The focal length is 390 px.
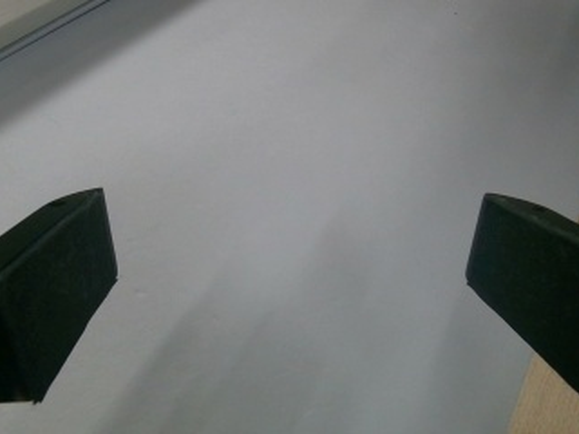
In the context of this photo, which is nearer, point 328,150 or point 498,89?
point 328,150

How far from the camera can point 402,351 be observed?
5.32 inches

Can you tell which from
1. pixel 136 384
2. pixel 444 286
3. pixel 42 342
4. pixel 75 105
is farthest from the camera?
pixel 75 105

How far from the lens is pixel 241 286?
141mm

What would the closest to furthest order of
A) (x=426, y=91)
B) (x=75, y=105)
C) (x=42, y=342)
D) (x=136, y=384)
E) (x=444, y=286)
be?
(x=42, y=342) → (x=136, y=384) → (x=444, y=286) → (x=75, y=105) → (x=426, y=91)

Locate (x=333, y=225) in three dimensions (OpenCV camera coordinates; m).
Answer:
(0.017, 0.003, 0.160)

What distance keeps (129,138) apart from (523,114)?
7.74 inches

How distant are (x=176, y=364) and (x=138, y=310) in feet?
0.077

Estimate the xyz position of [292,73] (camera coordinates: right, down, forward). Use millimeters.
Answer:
(1, -76, 207)

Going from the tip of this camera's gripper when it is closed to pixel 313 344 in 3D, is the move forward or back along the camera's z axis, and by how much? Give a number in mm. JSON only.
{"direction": "forward", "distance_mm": 21}

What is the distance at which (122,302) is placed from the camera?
0.436 ft

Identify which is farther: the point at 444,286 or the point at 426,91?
the point at 426,91

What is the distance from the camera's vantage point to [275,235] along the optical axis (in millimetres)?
154

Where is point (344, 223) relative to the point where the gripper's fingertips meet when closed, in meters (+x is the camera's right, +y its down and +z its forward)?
(0.019, 0.001, 0.049)

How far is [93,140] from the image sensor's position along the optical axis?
0.170 meters

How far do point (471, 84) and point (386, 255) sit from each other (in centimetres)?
12.3

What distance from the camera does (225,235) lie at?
5.97 inches

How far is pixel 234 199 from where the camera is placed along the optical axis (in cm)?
16.1

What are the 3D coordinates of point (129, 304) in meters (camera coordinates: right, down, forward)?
(-0.056, 0.031, 0.133)

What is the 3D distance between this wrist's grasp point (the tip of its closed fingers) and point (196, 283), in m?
0.051

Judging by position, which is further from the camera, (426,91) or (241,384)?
(426,91)

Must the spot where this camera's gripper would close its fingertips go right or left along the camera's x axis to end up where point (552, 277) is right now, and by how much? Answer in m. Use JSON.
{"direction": "right", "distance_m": 0.042}

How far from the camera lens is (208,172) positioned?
6.58 inches

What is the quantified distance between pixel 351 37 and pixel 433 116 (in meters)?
0.071

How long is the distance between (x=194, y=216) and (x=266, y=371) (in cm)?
6.5

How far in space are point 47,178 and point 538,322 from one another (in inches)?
6.75

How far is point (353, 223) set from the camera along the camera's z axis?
16.1 cm
